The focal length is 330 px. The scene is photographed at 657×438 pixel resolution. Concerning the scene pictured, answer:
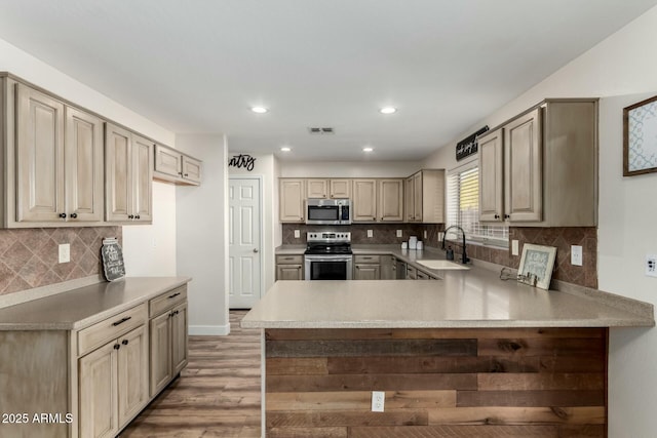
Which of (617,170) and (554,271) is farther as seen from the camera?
(554,271)

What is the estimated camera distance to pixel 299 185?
5.53m

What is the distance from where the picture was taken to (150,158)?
2904mm

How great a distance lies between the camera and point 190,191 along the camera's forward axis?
3975 mm

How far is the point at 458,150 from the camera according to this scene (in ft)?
12.9

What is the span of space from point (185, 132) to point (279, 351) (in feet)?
10.2

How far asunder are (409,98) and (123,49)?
2043mm

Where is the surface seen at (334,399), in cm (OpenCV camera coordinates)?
(3, 98, 180)

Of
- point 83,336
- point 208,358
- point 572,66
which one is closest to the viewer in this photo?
point 83,336

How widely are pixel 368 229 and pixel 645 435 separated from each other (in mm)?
4385

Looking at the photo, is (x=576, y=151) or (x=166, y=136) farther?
(x=166, y=136)

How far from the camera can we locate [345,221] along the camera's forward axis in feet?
17.8

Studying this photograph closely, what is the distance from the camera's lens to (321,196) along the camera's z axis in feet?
18.1

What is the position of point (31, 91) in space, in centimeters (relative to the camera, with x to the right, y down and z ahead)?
(-156, -67, 174)

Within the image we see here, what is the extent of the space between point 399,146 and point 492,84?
6.83 ft

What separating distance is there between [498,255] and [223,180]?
3.07m

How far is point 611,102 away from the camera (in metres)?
1.80

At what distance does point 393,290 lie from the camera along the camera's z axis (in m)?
2.21

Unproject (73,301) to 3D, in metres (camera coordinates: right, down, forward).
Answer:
(-1.59, 0.51, 2.08)

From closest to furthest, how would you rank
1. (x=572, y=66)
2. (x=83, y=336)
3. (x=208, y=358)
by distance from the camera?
(x=83, y=336), (x=572, y=66), (x=208, y=358)

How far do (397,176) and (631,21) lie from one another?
399 cm

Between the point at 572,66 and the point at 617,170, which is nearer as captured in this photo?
the point at 617,170

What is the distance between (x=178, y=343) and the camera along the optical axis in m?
2.83
